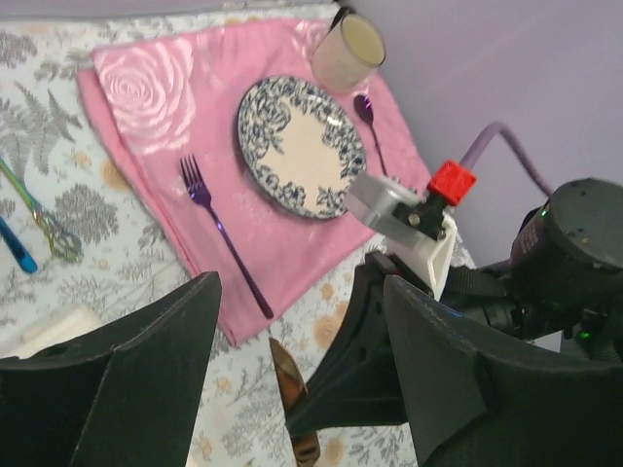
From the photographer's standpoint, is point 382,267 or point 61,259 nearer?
point 382,267

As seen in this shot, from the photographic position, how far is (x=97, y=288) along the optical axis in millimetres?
371

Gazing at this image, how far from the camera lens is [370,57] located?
22.73 inches

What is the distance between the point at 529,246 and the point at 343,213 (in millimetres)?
335

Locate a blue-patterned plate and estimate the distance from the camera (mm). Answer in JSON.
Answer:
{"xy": [300, 144], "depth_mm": 551}

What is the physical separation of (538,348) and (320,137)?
0.527m

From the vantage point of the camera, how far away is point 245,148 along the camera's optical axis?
48.5 centimetres

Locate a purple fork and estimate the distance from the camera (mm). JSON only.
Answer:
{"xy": [201, 196], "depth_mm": 452}

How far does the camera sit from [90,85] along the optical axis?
1.322 feet

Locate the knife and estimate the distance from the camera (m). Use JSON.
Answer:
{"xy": [290, 384], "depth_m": 0.249}

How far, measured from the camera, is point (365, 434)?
1.627 feet

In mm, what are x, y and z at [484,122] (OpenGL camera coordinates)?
(309, 197, -650)

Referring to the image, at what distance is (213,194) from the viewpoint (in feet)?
1.514

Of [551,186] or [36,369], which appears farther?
[551,186]

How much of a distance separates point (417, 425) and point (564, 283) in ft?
0.486

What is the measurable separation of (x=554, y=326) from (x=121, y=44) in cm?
51.8

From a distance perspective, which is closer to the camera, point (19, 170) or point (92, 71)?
point (19, 170)

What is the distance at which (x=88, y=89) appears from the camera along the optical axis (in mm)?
401

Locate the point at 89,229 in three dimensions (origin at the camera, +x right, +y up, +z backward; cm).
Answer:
(-21.6, 0.8, -38.0)

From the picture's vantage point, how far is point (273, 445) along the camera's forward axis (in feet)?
1.398
